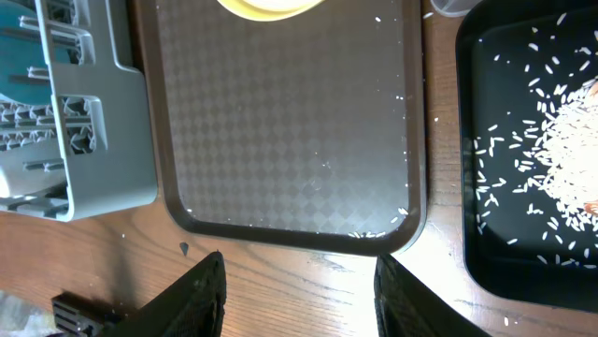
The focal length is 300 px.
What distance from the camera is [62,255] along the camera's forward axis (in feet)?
1.820

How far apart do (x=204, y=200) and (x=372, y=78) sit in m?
0.233

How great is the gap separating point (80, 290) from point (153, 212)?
0.937 feet

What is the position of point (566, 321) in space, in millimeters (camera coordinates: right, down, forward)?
(188, 107, 210)

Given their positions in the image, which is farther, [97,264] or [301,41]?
[97,264]

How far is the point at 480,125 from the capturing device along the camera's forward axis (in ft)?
0.708

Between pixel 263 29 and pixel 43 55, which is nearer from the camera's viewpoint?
pixel 263 29

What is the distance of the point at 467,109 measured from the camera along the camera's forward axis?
21.6cm

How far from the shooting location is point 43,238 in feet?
1.910

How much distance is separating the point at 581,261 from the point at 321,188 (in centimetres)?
19.0

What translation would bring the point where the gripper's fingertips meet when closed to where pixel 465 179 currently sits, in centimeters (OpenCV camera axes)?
(12.4, -2.6, 12.6)

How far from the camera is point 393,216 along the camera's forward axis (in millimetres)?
255

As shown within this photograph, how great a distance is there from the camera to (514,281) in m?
0.212

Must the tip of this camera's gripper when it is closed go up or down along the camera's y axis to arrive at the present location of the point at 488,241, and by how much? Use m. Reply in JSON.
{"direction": "down", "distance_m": 0.021}

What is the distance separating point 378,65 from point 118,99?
29.6 centimetres

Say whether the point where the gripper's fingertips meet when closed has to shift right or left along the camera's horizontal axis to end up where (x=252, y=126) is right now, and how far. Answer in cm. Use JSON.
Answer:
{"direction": "left", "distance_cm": 4.4}

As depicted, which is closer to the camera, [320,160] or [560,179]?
[560,179]

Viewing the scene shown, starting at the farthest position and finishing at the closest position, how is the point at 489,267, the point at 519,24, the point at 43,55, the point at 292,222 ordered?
the point at 43,55 → the point at 292,222 → the point at 489,267 → the point at 519,24

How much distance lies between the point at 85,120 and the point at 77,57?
0.221 ft

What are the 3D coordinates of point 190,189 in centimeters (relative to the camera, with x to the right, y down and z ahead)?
(-12.8, 2.7, 36.6)

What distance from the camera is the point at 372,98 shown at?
0.248m

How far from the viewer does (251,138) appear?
311 millimetres

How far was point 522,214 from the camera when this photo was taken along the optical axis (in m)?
0.212

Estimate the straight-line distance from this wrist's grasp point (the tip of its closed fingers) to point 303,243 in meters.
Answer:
0.207

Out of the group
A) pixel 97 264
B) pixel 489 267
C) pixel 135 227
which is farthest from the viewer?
pixel 97 264

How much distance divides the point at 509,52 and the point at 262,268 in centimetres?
29.4

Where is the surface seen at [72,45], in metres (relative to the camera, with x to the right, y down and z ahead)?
(-0.238, -0.129, 0.319)
